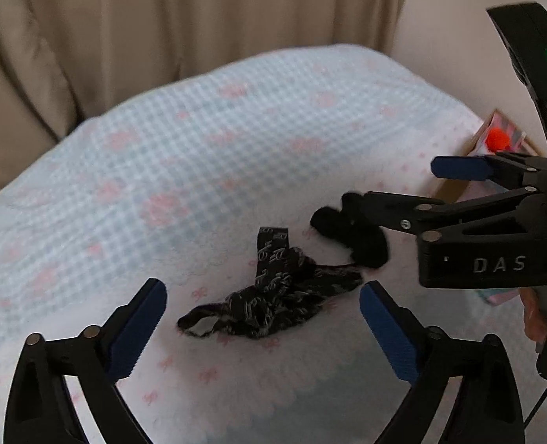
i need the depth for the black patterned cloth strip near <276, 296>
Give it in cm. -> The black patterned cloth strip near <276, 296> sits about 17.4 centimeters away.
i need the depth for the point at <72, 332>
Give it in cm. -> The point at <72, 332> sits about 17.0 centimeters away.
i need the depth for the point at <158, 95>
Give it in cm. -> The point at <158, 95> sits about 35.3 centimeters away.
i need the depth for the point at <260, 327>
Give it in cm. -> The point at <260, 327> sits about 17.1 centimeters away.
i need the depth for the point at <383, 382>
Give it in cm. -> The point at <383, 382> sits about 15.8 centimeters away.
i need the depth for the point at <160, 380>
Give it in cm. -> The point at <160, 380> sits about 15.7 centimeters away.
